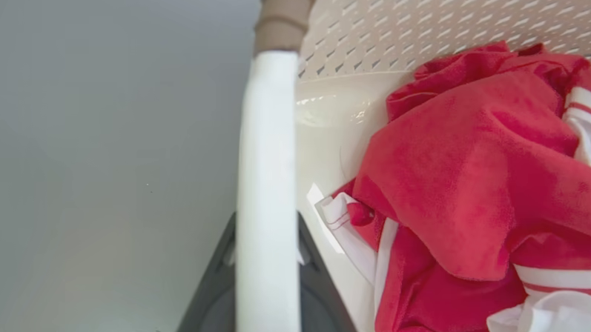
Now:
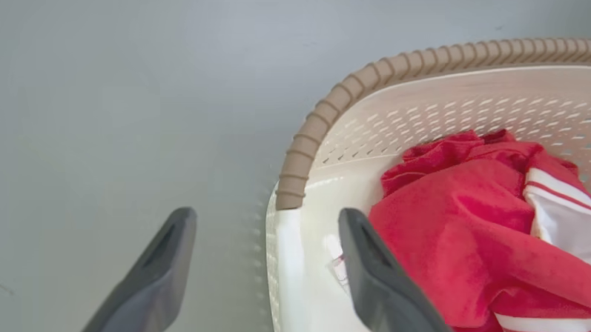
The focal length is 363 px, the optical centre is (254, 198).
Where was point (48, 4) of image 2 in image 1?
out of view
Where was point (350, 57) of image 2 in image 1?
out of view
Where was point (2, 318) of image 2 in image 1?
out of view
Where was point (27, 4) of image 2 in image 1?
out of view
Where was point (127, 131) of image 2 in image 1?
out of view
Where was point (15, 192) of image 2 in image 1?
out of view
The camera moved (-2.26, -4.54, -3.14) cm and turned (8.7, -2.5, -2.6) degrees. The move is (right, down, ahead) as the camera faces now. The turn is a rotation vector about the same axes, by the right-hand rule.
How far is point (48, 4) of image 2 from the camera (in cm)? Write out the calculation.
Same point in image 1: out of view, so can't triangulate
Depth ~ 25.0 cm
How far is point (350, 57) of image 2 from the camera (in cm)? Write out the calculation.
Same point in image 1: out of view, so can't triangulate
Depth ~ 29.1 cm
